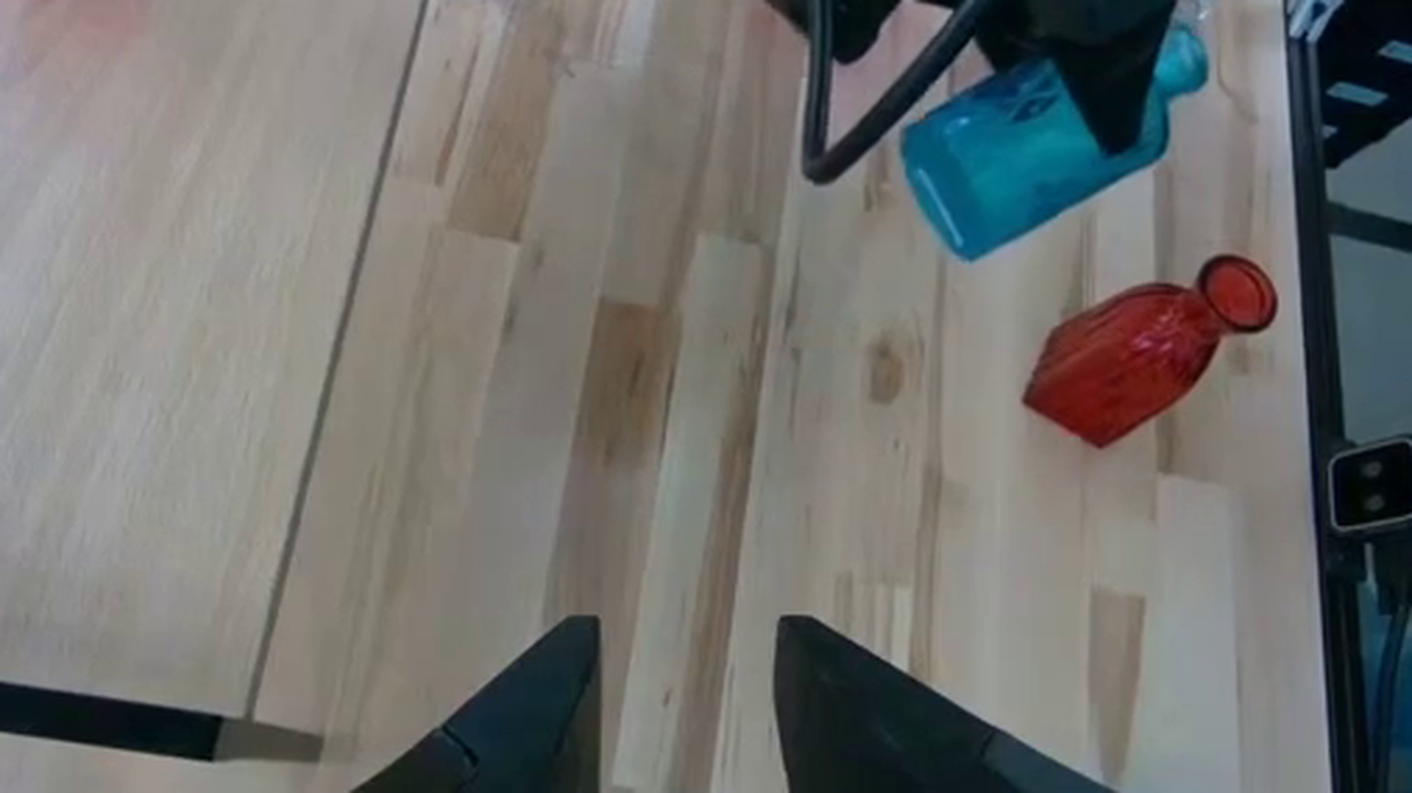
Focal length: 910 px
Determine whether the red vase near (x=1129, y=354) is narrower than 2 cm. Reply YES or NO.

NO

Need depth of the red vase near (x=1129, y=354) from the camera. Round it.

Along the camera's viewing axis, the red vase near (x=1129, y=354) is 17 in out.

